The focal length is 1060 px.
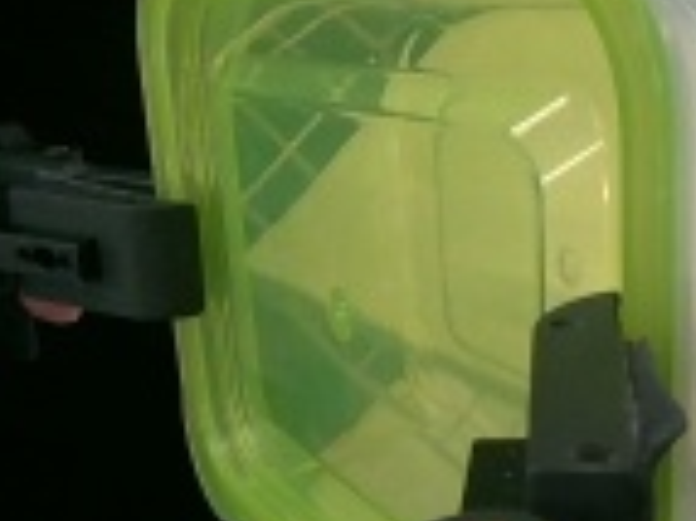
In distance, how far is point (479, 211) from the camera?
17.8 cm

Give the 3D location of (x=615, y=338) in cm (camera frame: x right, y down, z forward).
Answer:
(2.4, 0.7, 9.4)

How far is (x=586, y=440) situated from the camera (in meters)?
0.076

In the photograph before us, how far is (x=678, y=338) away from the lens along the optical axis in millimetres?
92

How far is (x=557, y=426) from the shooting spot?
0.079 m

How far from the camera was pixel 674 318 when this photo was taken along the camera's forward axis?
93 millimetres

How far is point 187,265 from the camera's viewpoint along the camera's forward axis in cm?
23.8

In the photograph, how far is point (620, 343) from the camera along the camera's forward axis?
0.305 feet

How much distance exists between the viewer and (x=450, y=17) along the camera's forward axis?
177mm

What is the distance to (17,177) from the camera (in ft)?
0.819
